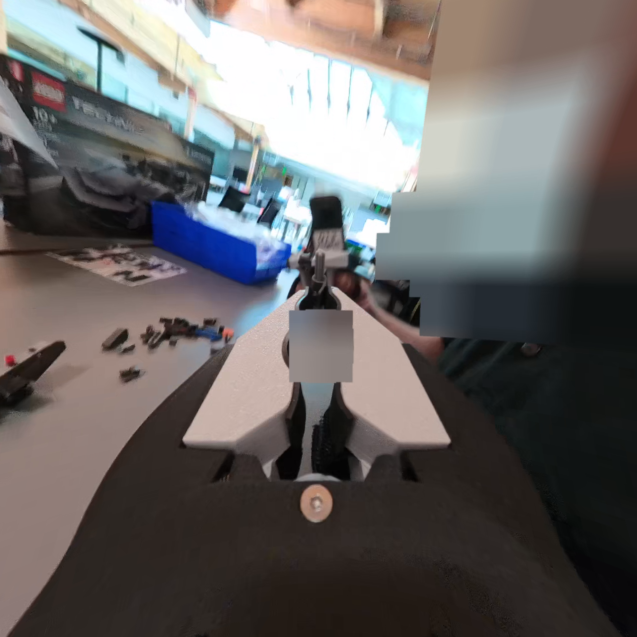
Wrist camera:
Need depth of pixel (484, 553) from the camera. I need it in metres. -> 0.043 metres.
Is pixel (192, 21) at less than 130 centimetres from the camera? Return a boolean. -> False
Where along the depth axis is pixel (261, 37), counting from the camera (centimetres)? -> 371.4 centimetres.
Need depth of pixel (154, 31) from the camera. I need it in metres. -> 4.990 metres.
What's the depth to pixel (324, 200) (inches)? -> 13.6 inches.
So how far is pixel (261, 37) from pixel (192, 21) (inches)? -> 34.6 inches.
